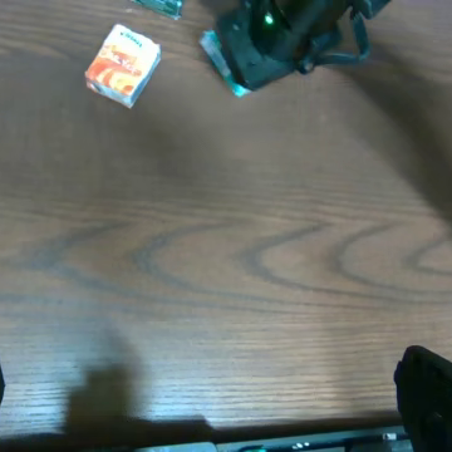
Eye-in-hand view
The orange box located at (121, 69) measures 5.5 centimetres across.
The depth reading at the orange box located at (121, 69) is 41.4 centimetres.
